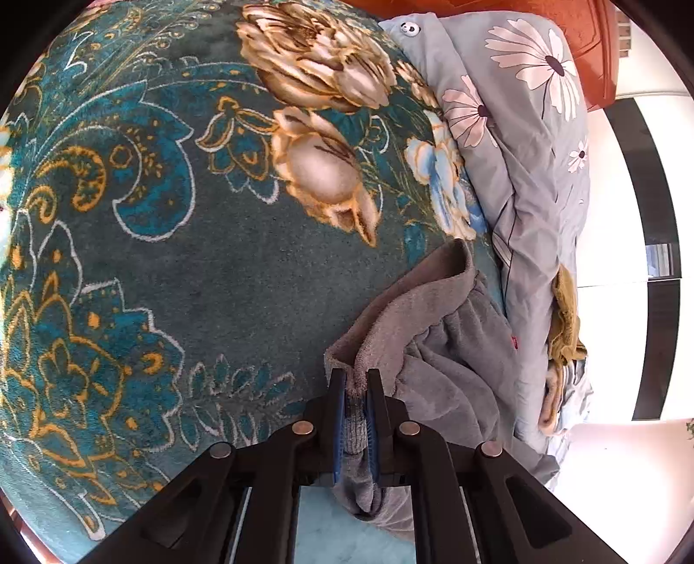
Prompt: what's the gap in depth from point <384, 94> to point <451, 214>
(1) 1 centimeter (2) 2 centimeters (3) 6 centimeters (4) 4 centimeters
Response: (3)

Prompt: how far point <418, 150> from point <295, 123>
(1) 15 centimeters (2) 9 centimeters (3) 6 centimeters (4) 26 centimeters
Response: (1)

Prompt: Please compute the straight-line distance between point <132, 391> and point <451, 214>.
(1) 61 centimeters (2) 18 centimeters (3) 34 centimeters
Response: (3)

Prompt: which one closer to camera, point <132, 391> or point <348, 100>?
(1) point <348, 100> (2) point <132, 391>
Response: (2)

